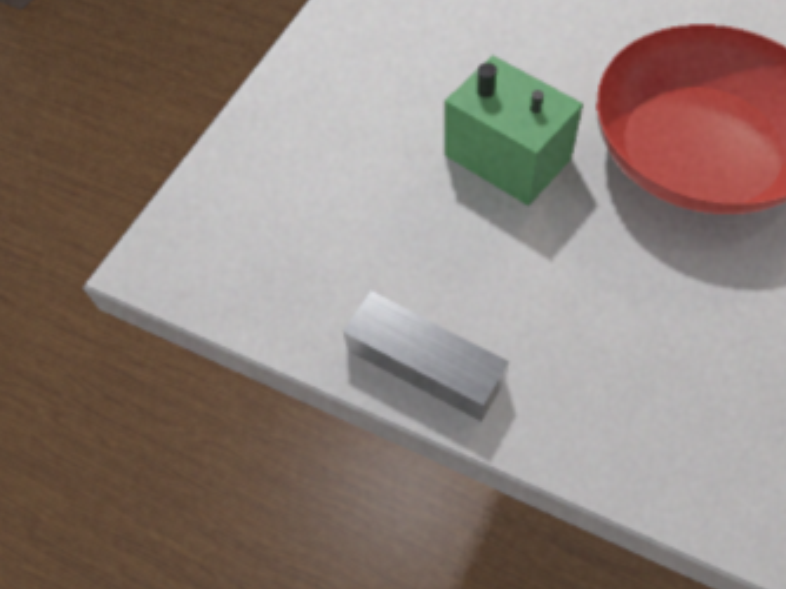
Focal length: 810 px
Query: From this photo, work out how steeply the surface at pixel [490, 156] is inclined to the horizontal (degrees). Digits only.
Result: 90
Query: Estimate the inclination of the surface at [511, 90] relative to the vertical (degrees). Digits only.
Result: 90
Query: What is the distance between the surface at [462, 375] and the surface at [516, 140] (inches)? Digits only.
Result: 5.6
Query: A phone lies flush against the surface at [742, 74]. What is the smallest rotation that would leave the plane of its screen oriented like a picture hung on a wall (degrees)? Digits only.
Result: 45
